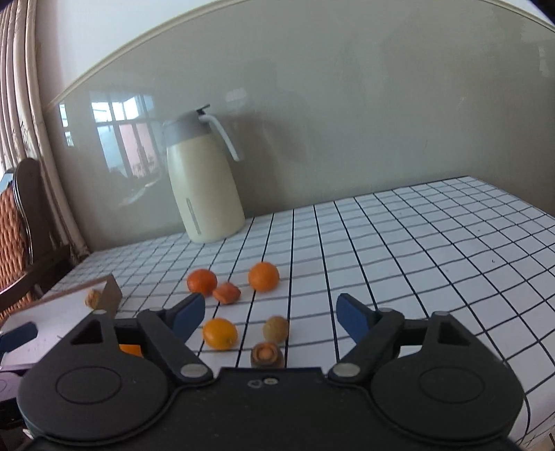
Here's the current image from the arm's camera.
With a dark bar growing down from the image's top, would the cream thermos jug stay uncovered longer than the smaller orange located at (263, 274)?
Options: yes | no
no
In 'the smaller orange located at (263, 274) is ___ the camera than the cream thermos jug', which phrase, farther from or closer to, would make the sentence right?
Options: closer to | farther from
closer to
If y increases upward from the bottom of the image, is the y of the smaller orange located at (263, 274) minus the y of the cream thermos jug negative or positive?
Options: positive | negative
negative
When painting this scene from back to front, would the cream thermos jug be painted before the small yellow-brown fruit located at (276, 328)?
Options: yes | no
yes
